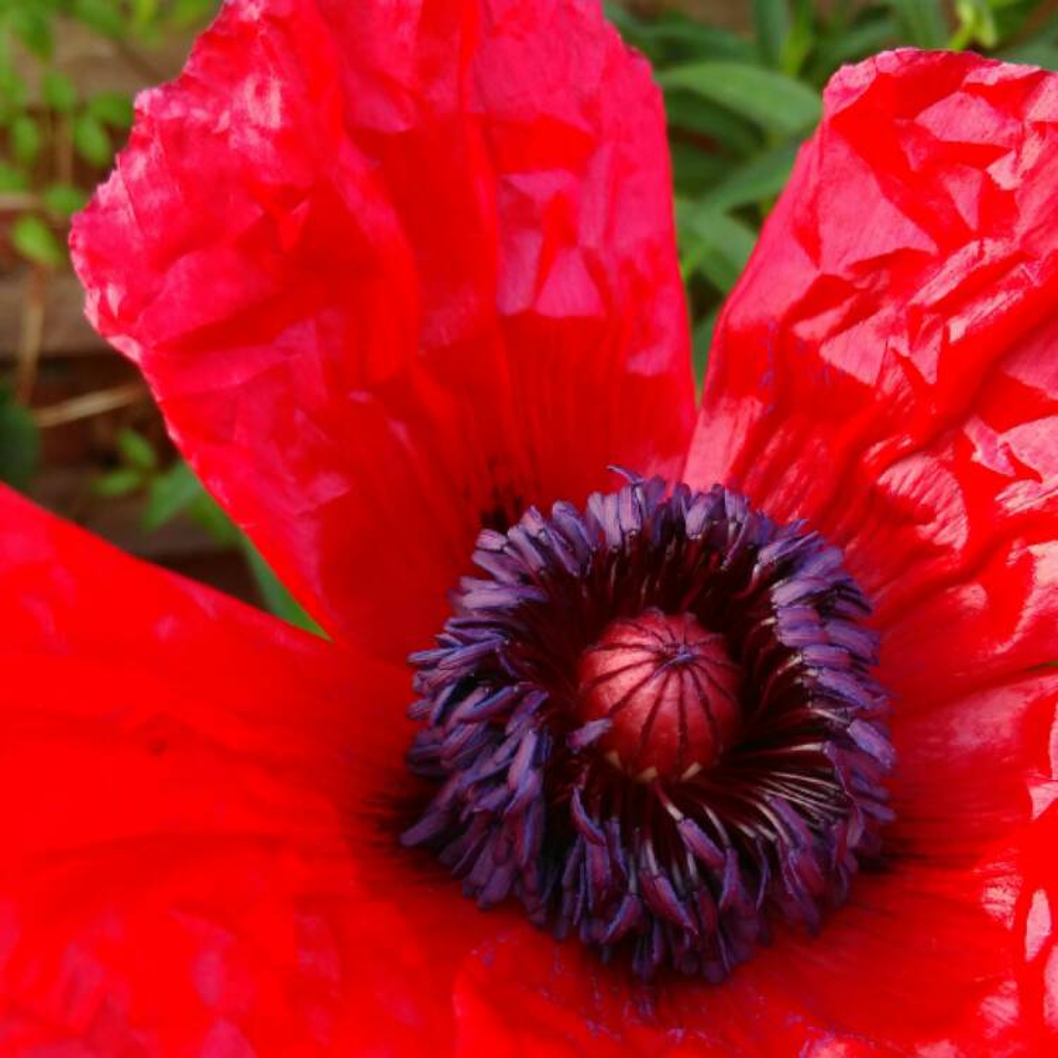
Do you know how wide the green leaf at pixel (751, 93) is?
10 mm
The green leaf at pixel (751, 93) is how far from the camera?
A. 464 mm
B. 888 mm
A.
